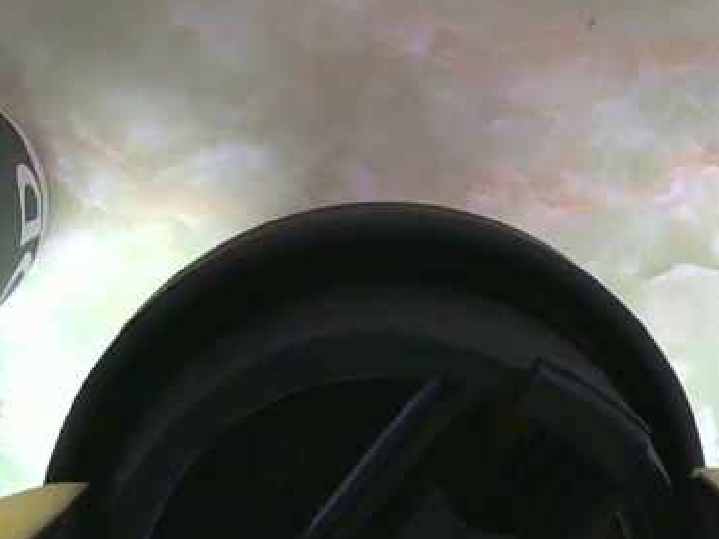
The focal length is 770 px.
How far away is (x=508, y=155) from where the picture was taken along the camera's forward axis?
20.4 centimetres

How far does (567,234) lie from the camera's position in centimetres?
20.9

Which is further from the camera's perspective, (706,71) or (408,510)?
(706,71)

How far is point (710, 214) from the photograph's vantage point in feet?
0.690

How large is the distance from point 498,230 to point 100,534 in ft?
0.202

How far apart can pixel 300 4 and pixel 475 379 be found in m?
0.139

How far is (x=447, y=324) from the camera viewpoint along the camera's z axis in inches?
3.39

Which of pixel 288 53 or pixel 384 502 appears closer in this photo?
pixel 384 502

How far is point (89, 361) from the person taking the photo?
20.9 cm

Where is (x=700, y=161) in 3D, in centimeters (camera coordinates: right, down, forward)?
(9.5, -3.0, 20.7)

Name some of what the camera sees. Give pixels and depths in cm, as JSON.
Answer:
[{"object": "black lid", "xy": [392, 489], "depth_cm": 9.1}]

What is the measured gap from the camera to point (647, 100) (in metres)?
0.203

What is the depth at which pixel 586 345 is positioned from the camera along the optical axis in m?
0.100

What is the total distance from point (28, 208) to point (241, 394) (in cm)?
11.4

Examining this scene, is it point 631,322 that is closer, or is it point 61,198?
point 631,322

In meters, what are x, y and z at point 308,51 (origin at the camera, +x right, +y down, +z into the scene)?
(-0.013, -0.057, 0.196)

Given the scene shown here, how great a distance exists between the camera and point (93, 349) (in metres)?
0.208

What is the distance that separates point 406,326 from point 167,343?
3.2 cm
